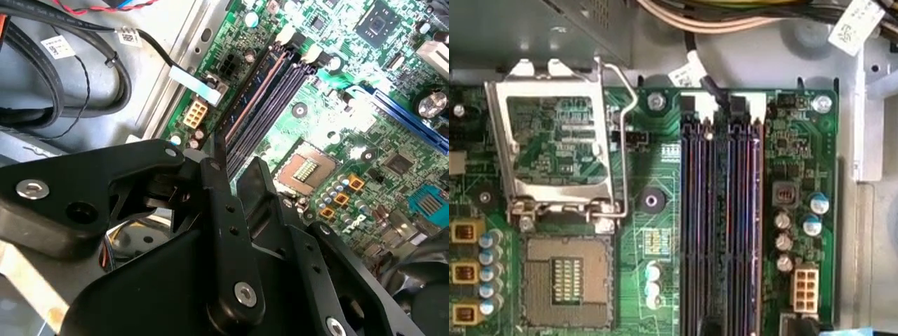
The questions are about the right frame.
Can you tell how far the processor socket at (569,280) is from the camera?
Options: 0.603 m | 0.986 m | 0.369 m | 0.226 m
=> 0.226 m
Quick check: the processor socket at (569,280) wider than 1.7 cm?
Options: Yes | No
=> Yes
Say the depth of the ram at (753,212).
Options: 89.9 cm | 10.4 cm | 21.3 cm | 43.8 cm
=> 21.3 cm
